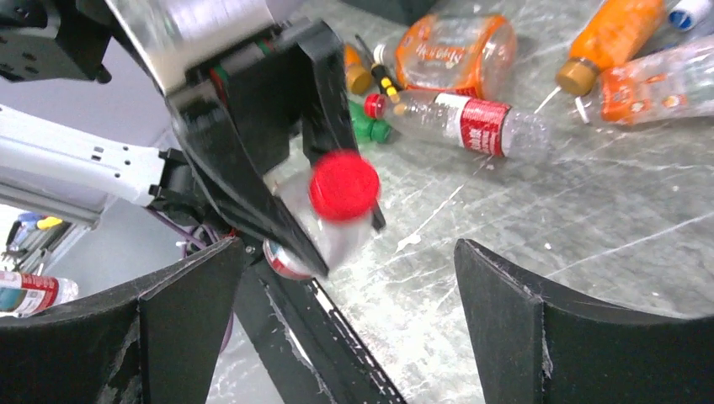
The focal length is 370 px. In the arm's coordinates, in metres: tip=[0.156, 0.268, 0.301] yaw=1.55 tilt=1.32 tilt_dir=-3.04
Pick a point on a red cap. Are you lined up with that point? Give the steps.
Red cap: pixel (345, 178)
Spot straight below the gripper: (470, 320)
Gap right in the picture ≈ -0.005 m
Gap up in the picture ≈ 0.033 m
Picture right, in the arm's axes = (cos(yaw), sin(yaw)) = (cos(1.55), sin(1.55)) = (0.021, 1.000)
Picture up, in the arm's axes = (-sin(yaw), cos(yaw)) = (-1.000, 0.021)
Move = gap right × picture right + gap up × picture up = -0.005 × (0.021, 1.000) + 0.033 × (-1.000, 0.021) = (-0.033, -0.004) m
Goal = tip + move = (0.156, 0.268) + (-0.033, -0.004) = (0.123, 0.264) m
Length of the move = √((-0.033)² + (-0.004)²) = 0.033 m
Lined up (within 0.02 m)? 0.033 ≥ 0.02, so no
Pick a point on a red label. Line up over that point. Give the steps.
Red label: pixel (484, 113)
Spot straight below the gripper: (470, 320)
Gap right in the picture ≈ 0.050 m
Gap up in the picture ≈ 0.201 m
Picture right, in the arm's axes = (cos(yaw), sin(yaw)) = (cos(1.55), sin(1.55)) = (0.021, 1.000)
Picture up, in the arm's axes = (-sin(yaw), cos(yaw)) = (-1.000, 0.021)
Move = gap right × picture right + gap up × picture up = 0.050 × (0.021, 1.000) + 0.201 × (-1.000, 0.021) = (-0.200, 0.054) m
Goal = tip + move = (0.156, 0.268) + (-0.200, 0.054) = (-0.044, 0.322) m
Length of the move = √((-0.200)² + 0.054²) = 0.207 m
Lined up to begin with (within 0.02 m)? 0.207 ≥ 0.02, so no
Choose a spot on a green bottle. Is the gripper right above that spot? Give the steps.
Green bottle: pixel (373, 130)
Spot straight below the gripper: (470, 320)
Gap right in the picture ≈ -0.095 m
Gap up in the picture ≈ 0.243 m
Picture right, in the arm's axes = (cos(yaw), sin(yaw)) = (cos(1.55), sin(1.55)) = (0.021, 1.000)
Picture up, in the arm's axes = (-sin(yaw), cos(yaw)) = (-1.000, 0.021)
Move = gap right × picture right + gap up × picture up = -0.095 × (0.021, 1.000) + 0.243 × (-1.000, 0.021) = (-0.245, -0.090) m
Goal = tip + move = (0.156, 0.268) + (-0.245, -0.090) = (-0.089, 0.178) m
Length of the move = √((-0.245)² + (-0.090)²) = 0.261 m
Lined up (within 0.02 m)? 0.261 ≥ 0.02, so no
